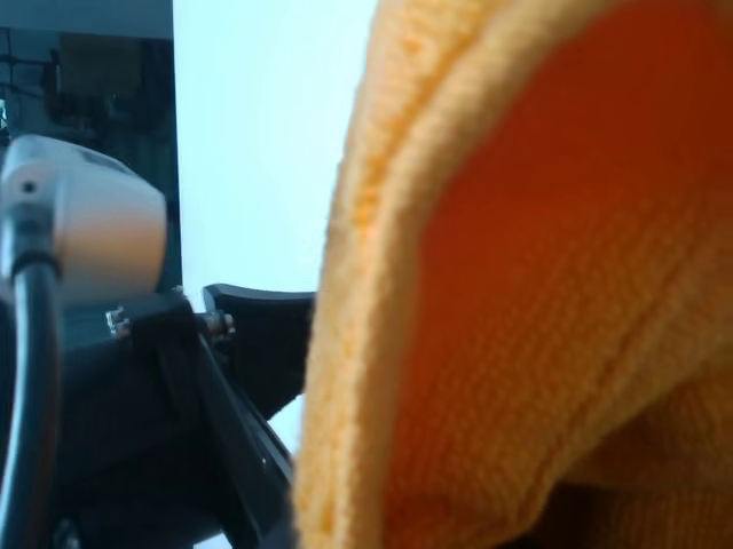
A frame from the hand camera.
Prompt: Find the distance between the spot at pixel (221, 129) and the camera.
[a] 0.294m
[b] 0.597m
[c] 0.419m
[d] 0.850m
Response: [c]

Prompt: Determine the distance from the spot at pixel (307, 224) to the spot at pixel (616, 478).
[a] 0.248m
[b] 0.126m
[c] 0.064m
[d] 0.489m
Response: [a]

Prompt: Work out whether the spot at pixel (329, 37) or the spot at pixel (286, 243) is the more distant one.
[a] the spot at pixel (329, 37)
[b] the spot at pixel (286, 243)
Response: [b]

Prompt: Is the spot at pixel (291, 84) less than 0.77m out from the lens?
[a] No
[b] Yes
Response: [b]

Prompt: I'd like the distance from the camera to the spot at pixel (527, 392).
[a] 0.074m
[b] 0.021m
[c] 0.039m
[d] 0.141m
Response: [a]

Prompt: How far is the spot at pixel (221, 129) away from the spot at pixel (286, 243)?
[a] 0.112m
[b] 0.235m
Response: [a]

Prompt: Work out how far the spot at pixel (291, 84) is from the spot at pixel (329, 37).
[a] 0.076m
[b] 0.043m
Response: [b]

